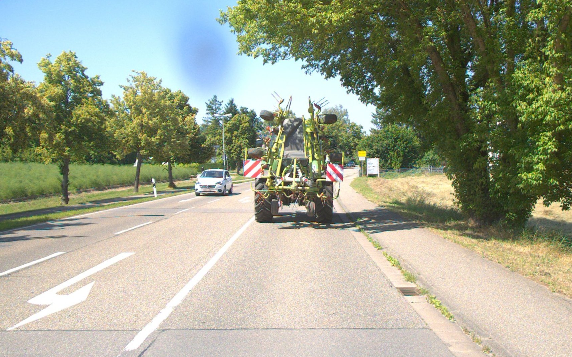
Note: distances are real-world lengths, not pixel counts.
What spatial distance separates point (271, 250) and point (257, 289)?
3.37 m

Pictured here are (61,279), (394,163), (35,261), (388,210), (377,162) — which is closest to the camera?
(61,279)

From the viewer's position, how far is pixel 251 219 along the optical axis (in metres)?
17.0

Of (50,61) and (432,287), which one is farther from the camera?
(50,61)

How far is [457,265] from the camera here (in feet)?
27.3

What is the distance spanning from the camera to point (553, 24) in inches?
344

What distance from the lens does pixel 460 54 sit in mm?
15830

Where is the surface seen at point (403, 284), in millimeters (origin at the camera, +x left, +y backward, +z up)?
(-1619, -7395, -1383)

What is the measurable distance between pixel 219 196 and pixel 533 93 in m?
22.3

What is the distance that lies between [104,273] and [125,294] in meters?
1.62

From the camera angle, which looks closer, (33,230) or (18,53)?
(33,230)

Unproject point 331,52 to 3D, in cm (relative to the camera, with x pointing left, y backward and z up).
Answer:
(-136, -1595, 358)

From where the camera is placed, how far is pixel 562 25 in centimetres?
869

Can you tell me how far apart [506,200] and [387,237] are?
3.41m

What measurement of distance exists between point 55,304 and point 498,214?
11.9m

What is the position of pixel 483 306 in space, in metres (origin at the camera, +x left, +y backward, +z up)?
(-2.20, -5.97, -1.36)

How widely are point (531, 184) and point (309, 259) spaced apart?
487 cm

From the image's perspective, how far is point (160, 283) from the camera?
24.3 feet

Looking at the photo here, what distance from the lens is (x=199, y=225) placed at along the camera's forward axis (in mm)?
15271

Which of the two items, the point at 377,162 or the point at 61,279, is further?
the point at 377,162

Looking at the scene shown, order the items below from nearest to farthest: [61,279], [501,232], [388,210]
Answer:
1. [61,279]
2. [501,232]
3. [388,210]

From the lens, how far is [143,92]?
38862mm

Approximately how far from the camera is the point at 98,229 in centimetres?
1439
